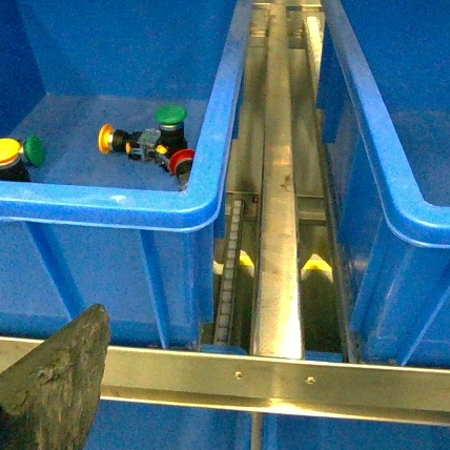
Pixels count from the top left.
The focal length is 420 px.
Input: Would the yellow button located at 1,151 have to move leftward in the image to sit directly above or below the metal rail located at 278,232?
Output: no
Input: To correct an aim that landed on the yellow button located at 1,151 when the metal rail located at 278,232 was the target, which way in the image should it move, left or right?
Output: right
Input: If the gripper ignored the item closer to the image's bottom edge, which of the metal rail located at 278,232 or the yellow button located at 1,151 would it pick?
Output: the yellow button
Input: With y growing downward, would a filter keeping objects whose y is smaller than the y of the yellow button located at 1,151 keep the metal rail located at 278,232?
Output: no
